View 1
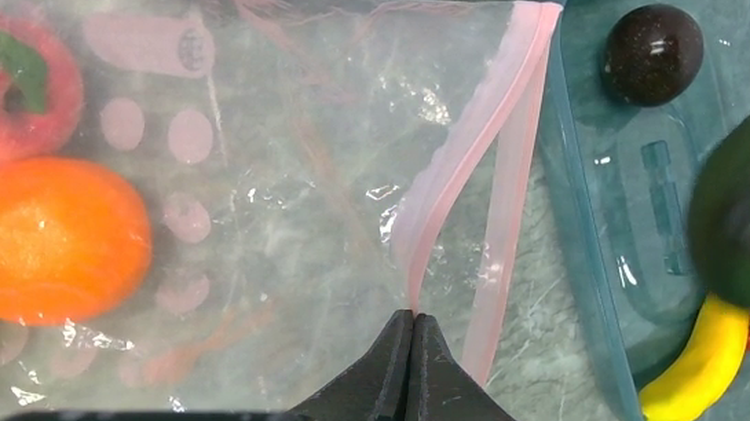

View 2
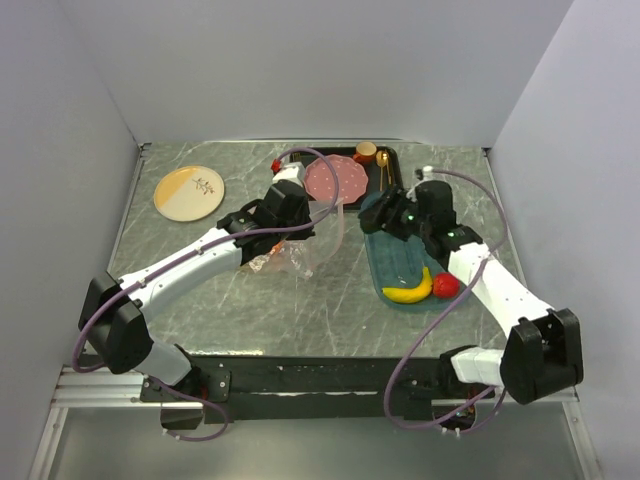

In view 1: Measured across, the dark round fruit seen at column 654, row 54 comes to 65 mm.
